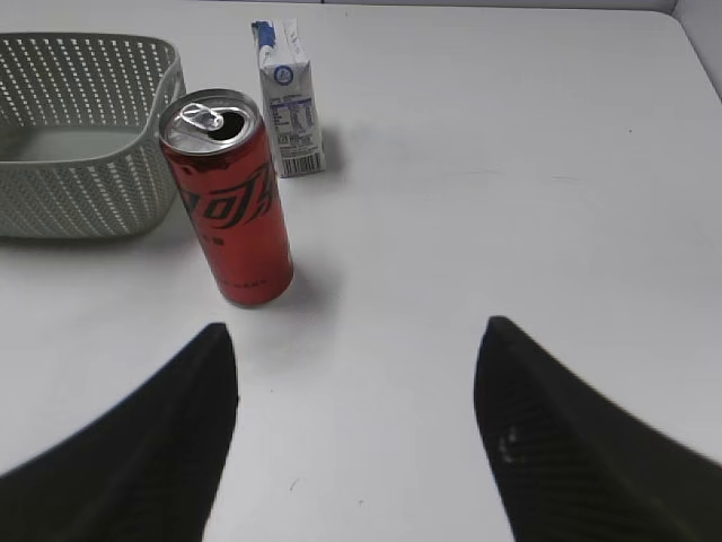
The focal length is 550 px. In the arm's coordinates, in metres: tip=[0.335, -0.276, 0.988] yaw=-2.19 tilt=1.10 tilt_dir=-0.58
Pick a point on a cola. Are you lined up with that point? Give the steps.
Cola: at (230, 209)
Spot straight below the gripper: below the picture
Offset right in the picture ≈ -0.076 m
Offset up in the picture ≈ 0.156 m
Picture right, in the arm's axes = (cos(yaw), sin(yaw)) = (cos(-2.19), sin(-2.19)) = (-0.580, -0.814)
Picture up, in the arm's axes = (-sin(yaw), cos(yaw)) = (0.814, -0.580)
Move = offset right × picture right + offset up × picture up = -0.076 × (-0.580, -0.814) + 0.156 × (0.814, -0.580) = (0.171, -0.029) m
Goal = tip + move = (0.335, -0.276) + (0.171, -0.029) = (0.506, -0.305) m
Length of the move = √(0.171² + (-0.029)²) = 0.173 m
Lined up (within 0.02 m)? 0.173 ≥ 0.02, so no
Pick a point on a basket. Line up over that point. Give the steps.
Basket: at (90, 181)
Spot straight below the gripper: below the picture
Offset right in the picture ≈ -0.178 m
Offset up in the picture ≈ 0.206 m
Picture right, in the arm's axes = (cos(yaw), sin(yaw)) = (cos(-2.19), sin(-2.19)) = (-0.580, -0.814)
Picture up, in the arm's axes = (-sin(yaw), cos(yaw)) = (0.814, -0.580)
Move = offset right × picture right + offset up × picture up = -0.178 × (-0.580, -0.814) + 0.206 × (0.814, -0.580) = (0.271, 0.025) m
Goal = tip + move = (0.335, -0.276) + (0.271, 0.025) = (0.606, -0.251) m
Length of the move = √(0.271² + 0.025²) = 0.272 m
Lined up before the move (within 0.02 m)? 0.272 ≥ 0.02, so no
